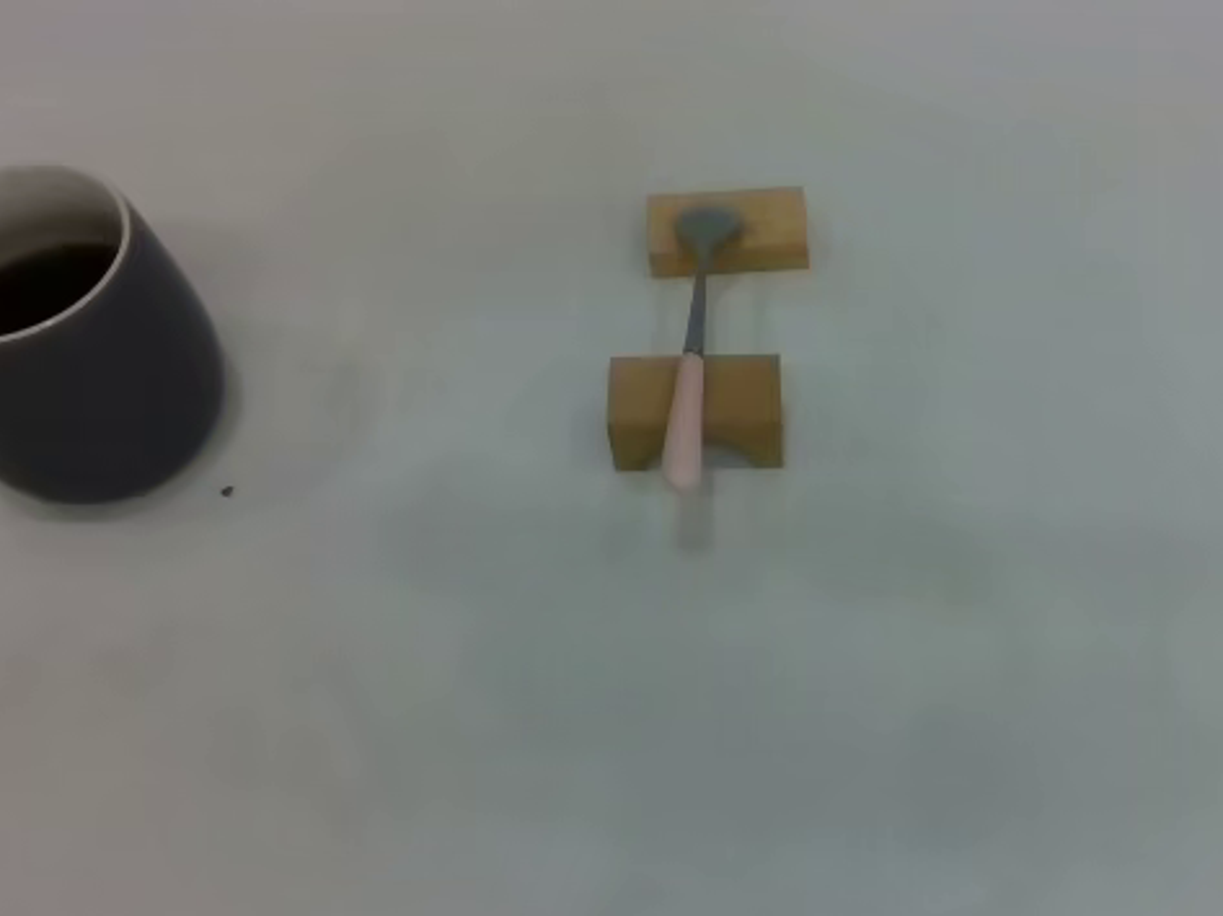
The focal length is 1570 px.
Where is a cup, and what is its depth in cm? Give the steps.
Pixel: (102, 381)
Opposite edges: (102, 182), (102, 500)
Apparent span = 500 − 182 = 318 px
Actual span ≈ 9.9 cm
Depth = focal length × actual span ÷ apparent span = 1570 × 9.9 ÷ 318 = 48.9 cm
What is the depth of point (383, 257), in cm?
56.4
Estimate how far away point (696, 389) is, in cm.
50.1
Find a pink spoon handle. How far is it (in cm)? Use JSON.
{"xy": [683, 446], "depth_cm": 48.9}
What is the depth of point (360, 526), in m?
0.510
